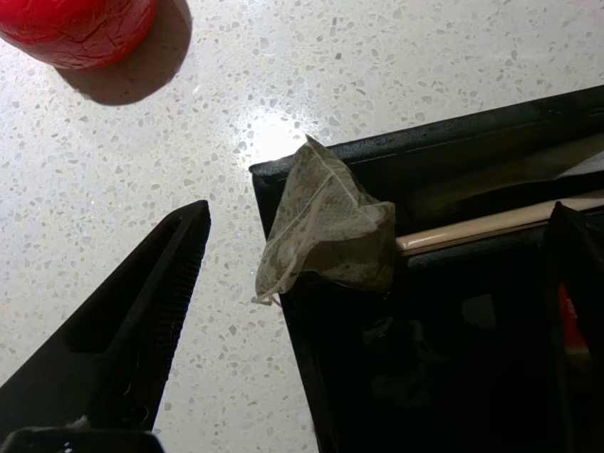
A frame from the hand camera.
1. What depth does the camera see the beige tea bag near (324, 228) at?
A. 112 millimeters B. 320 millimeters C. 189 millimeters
A. 112 millimeters
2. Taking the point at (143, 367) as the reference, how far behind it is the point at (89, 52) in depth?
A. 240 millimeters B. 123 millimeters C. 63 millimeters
B. 123 millimeters
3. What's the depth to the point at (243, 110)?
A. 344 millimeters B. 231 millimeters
B. 231 millimeters
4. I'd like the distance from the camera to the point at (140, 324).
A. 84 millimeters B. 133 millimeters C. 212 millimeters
A. 84 millimeters
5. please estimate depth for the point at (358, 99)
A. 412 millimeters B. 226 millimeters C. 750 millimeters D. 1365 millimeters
B. 226 millimeters
